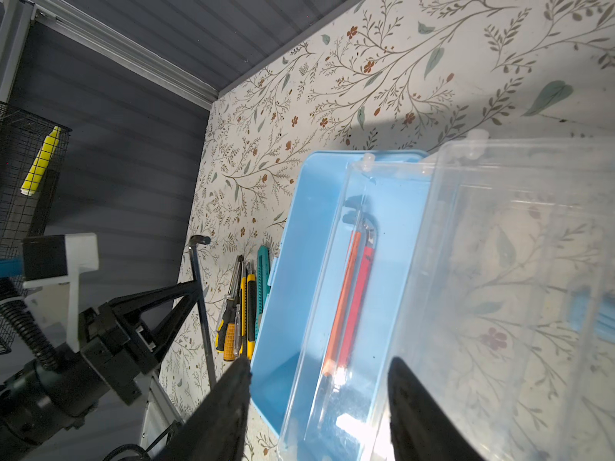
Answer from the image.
Input: Can you estimate how far the spot at pixel <288, 435> is from the spot at pixel <537, 377> (centimeters)? Round it.
Output: Close to 19 centimeters.
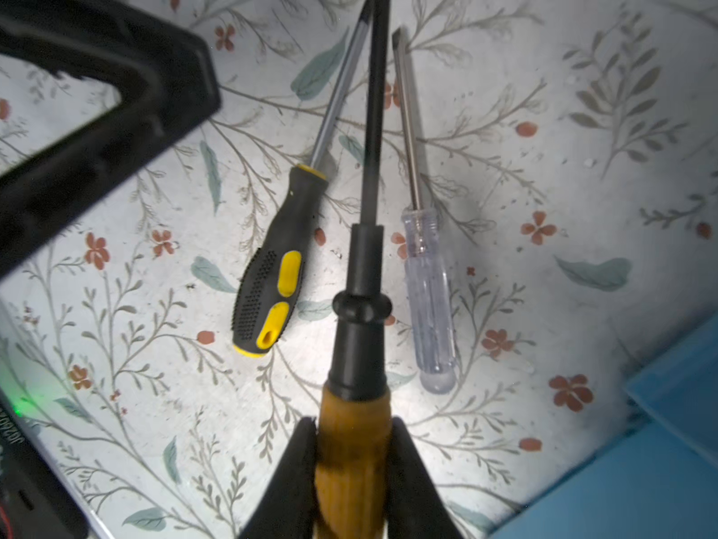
Input: Can you estimate how far the spot at pixel <207, 81> is from the spot at pixel <117, 448> (centimeters)? Round it.
Output: Close to 22 centimeters.
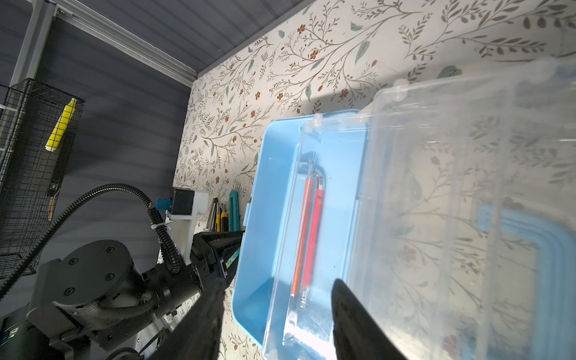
Input: Can you estimate how far the spot at pixel <189, 151> is from the spot at pixel <211, 216> (centimeters)? Round it.
Output: Close to 26 centimeters.
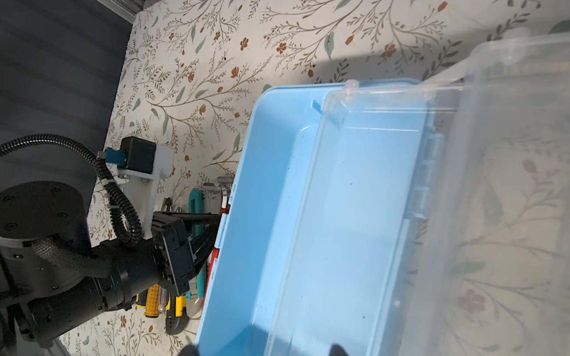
Input: Can you estimate how far the spot at pixel <192, 193> is from the spot at pixel <30, 109> (centimeters)? Round it.
Output: Close to 44 centimeters.
